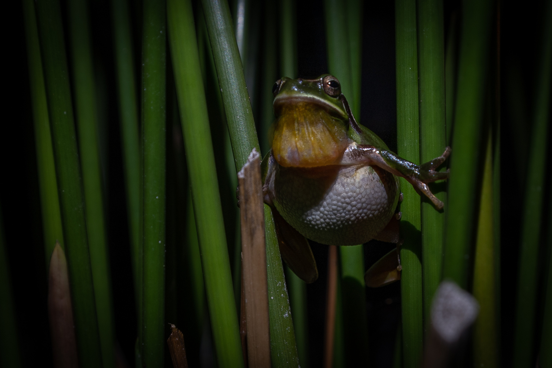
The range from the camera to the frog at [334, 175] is 71 millimetres.
